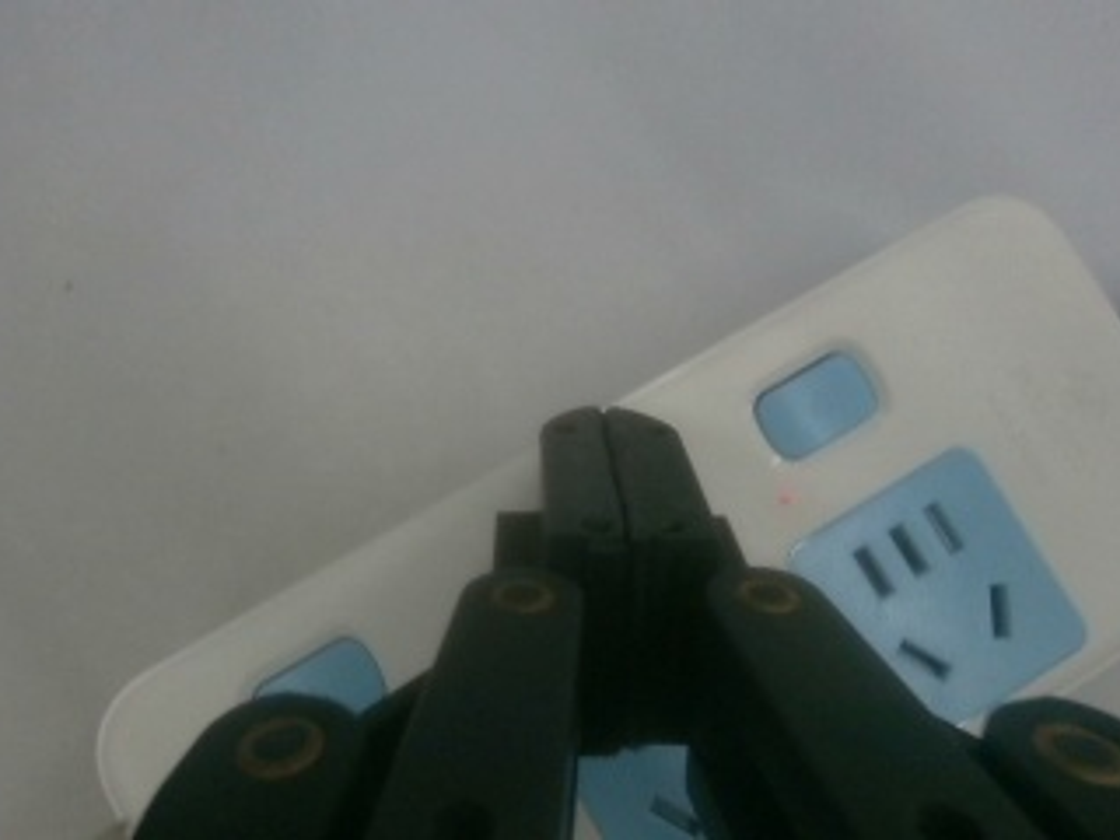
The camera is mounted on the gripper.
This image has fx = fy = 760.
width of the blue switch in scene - 1.1 centimetres
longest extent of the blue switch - 1.9 centimetres
